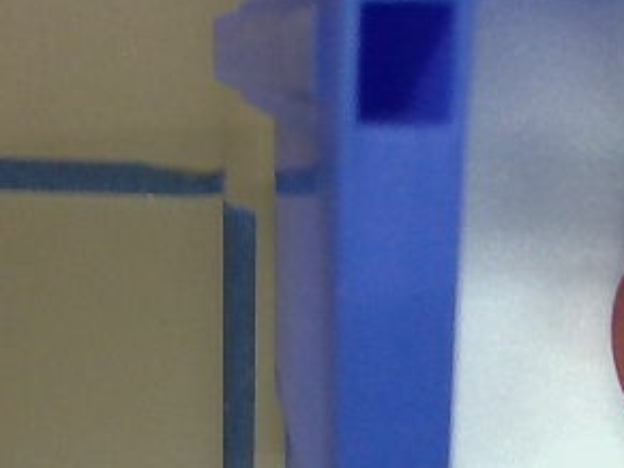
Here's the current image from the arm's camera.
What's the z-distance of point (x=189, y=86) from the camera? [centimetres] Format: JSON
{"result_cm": 30.2}
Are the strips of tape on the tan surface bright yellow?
No, the strips of tape are blue.
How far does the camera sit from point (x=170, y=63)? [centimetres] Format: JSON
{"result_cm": 30.1}
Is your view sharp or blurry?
Somewhat blurry and grainy.
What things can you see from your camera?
I can see a tan surface with strips of tape on it, a tall blue object, a pale shiny area and part of something reddish at the right edge.
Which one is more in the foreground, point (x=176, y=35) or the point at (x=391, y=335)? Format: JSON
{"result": "point at (x=391, y=335)"}
